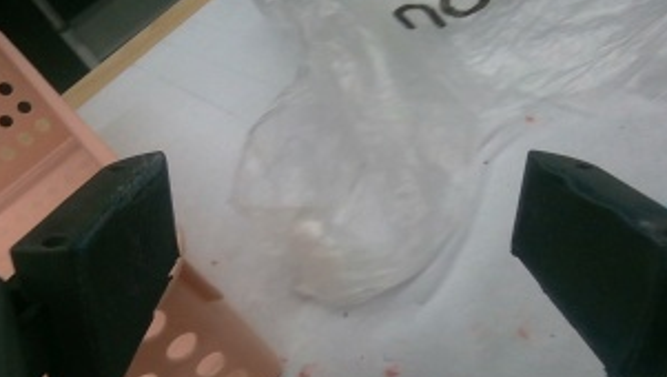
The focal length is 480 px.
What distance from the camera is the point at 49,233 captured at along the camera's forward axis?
73mm

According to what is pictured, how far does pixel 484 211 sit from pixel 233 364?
11.0cm

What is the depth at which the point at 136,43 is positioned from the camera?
472 millimetres

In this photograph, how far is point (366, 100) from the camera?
0.25 m

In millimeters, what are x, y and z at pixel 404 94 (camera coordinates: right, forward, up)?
(36, 247, 47)

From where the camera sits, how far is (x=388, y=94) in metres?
0.25

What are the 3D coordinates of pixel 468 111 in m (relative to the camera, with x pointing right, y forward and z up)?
(0.063, 0.228, 0.036)

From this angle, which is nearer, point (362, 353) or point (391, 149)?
point (362, 353)

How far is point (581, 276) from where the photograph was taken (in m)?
0.09

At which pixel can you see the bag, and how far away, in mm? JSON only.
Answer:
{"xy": [351, 169], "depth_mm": 231}

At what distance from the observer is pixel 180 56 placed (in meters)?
0.37

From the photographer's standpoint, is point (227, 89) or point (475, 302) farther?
point (227, 89)

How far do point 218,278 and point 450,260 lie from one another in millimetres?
103

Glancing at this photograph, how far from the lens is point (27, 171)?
32.7 centimetres

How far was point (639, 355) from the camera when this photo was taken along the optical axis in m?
0.08

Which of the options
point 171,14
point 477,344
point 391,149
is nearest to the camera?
point 477,344

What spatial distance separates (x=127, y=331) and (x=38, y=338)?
0.61 inches

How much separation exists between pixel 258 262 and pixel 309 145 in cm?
7.1
